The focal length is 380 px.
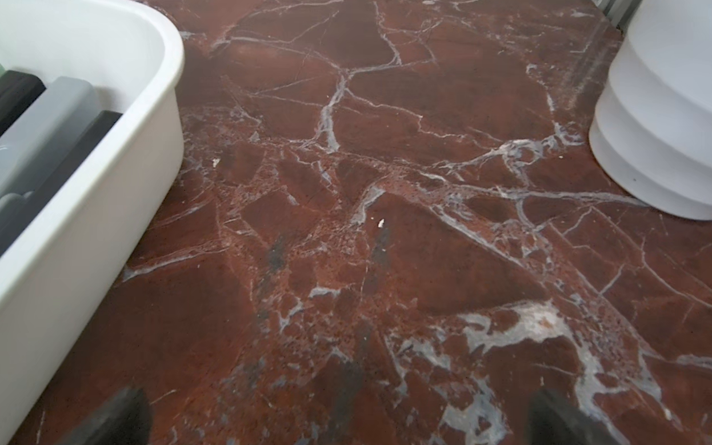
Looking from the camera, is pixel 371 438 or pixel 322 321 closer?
pixel 371 438

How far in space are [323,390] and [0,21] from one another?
0.25m

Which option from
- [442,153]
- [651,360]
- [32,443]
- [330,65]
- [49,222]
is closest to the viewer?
[49,222]

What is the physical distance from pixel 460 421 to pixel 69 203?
6.33 inches

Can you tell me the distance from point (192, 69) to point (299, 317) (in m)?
0.19

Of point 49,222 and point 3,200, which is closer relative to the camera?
point 49,222

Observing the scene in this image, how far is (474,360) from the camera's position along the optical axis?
0.18 metres

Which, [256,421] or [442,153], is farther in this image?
[442,153]

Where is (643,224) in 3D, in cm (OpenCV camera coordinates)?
(16.7, 0.0, 23.5)

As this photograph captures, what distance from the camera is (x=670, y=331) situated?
200 mm

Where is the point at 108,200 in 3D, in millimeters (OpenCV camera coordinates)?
(-91, -8, 137)

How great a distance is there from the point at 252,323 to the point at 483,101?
0.22 metres

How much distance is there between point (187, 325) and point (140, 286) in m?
0.03

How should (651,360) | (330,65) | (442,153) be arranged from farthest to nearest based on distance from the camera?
1. (330,65)
2. (442,153)
3. (651,360)

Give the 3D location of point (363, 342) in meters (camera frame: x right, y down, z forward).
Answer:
(0.003, 0.049, 0.178)

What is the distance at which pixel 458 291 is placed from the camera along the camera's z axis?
0.20 meters

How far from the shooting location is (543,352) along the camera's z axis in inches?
7.34

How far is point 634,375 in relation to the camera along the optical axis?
186 mm

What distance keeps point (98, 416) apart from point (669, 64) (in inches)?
10.15

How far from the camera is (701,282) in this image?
0.717 feet

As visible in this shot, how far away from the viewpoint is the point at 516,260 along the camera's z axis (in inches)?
8.32

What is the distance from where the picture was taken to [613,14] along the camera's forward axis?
41.6 centimetres

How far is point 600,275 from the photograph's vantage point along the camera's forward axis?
0.699 feet
